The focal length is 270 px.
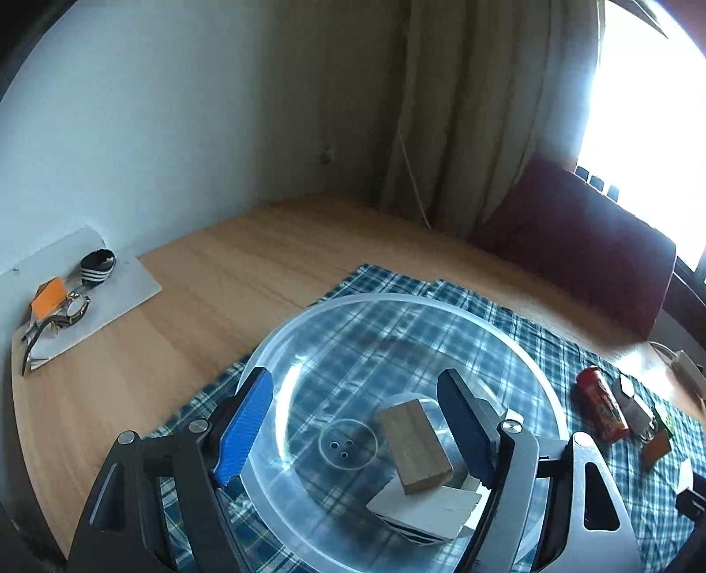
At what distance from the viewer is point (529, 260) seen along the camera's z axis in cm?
51.3

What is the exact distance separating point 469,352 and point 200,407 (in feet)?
0.772

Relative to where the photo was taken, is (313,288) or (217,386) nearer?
(217,386)

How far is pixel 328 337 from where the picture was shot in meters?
0.232

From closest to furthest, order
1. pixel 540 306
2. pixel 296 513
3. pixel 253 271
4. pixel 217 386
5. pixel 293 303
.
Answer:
pixel 296 513 → pixel 217 386 → pixel 293 303 → pixel 253 271 → pixel 540 306

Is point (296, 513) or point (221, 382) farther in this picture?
point (221, 382)

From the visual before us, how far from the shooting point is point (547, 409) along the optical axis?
15.6 centimetres

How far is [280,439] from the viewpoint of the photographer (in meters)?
0.147

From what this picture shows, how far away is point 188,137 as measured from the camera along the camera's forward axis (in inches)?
11.90

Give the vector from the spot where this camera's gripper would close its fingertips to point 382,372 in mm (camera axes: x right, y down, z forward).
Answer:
(24, 23, 78)

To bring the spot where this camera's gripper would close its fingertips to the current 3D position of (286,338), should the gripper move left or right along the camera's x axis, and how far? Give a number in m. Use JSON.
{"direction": "left", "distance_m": 0.045}

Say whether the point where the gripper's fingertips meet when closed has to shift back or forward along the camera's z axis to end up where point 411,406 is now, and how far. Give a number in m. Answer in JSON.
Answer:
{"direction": "forward", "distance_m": 0.028}

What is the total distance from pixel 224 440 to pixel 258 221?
426mm

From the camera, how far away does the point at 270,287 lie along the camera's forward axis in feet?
0.932

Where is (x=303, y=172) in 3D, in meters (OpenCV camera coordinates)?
(-0.106, -0.270, 0.532)

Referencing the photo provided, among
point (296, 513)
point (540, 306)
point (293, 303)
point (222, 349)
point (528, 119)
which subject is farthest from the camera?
point (528, 119)

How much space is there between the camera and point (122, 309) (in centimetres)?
20.8

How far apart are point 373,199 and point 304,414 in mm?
688

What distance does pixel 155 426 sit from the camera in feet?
0.435

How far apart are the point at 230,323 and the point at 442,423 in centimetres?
19.5

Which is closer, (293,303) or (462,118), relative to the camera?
(293,303)

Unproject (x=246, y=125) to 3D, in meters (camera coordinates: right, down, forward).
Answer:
(-0.183, -0.299, 0.373)

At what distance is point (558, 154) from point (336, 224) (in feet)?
1.788

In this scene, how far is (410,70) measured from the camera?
51.2 centimetres

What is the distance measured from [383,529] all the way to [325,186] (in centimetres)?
63.5

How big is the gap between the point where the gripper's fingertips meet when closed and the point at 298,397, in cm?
6.8

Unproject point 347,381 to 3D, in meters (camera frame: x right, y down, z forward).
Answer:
(-0.004, 0.062, 0.196)
